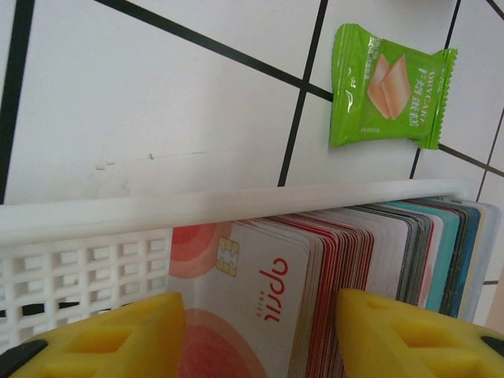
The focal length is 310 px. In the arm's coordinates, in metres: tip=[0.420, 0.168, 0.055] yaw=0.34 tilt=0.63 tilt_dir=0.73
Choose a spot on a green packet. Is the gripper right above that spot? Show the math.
Green packet: pixel (390, 86)
Spot straight below the gripper: (258, 307)
Offset right in the image ≈ 0.093 m
Offset up in the image ≈ 0.068 m
Image right, in the arm's axes = (cos(yaw), sin(yaw)) = (cos(0.34), sin(0.34)) = (0.943, 0.333)
Image up, in the arm's axes = (-sin(yaw), cos(yaw)) = (-0.333, 0.943)
Move = offset right × image right + offset up × image up = 0.093 × (0.943, 0.333) + 0.068 × (-0.333, 0.943) = (0.065, 0.095) m
Goal = tip + move = (0.420, 0.168) + (0.065, 0.095) = (0.485, 0.263) m
Distance to move = √(0.065² + 0.095²) = 0.115 m
Lined up (within 0.02 m)? 0.115 ≥ 0.02, so no
